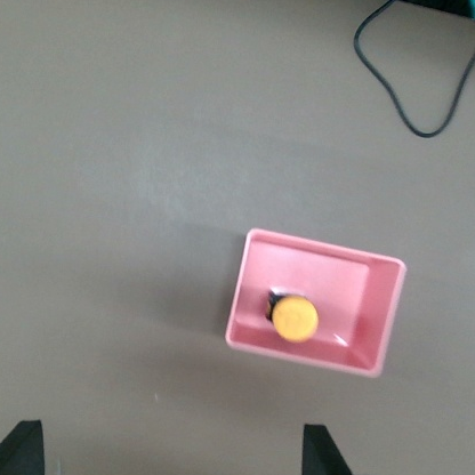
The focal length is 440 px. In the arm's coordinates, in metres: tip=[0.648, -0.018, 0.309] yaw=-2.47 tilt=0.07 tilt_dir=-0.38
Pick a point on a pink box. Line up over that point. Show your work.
Pink box: pixel (352, 284)
Where the gripper would land: (203, 314)
Offset right in the image ≈ 0.159 m
Offset up in the image ≈ 0.030 m
Image right, in the arm's axes = (cos(yaw), sin(yaw)) = (cos(-2.47), sin(-2.47)) = (-0.783, -0.622)
Image up, in the arm's axes = (-sin(yaw), cos(yaw)) = (0.622, -0.783)
Move = offset right × image right + offset up × image up = 0.159 × (-0.783, -0.622) + 0.030 × (0.622, -0.783) = (-0.106, -0.122) m
Goal = tip + move = (0.648, -0.018) + (-0.106, -0.122) = (0.542, -0.140) m
Length of the move = √((-0.106)² + (-0.122)²) = 0.162 m
Already lined up (within 0.02 m)? 0.162 ≥ 0.02, so no
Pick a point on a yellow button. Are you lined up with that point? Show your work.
Yellow button: pixel (292, 313)
Where the gripper would land: (203, 314)
Offset right in the image ≈ 0.081 m
Offset up in the image ≈ 0.012 m
Image right, in the arm's axes = (cos(yaw), sin(yaw)) = (cos(-2.47), sin(-2.47)) = (-0.783, -0.622)
Image up, in the arm's axes = (-sin(yaw), cos(yaw)) = (0.622, -0.783)
Move = offset right × image right + offset up × image up = 0.081 × (-0.783, -0.622) + 0.012 × (0.622, -0.783) = (-0.056, -0.060) m
Goal = tip + move = (0.648, -0.018) + (-0.056, -0.060) = (0.592, -0.078) m
Length of the move = √((-0.056)² + (-0.060)²) = 0.082 m
Lined up (within 0.02 m)? 0.082 ≥ 0.02, so no
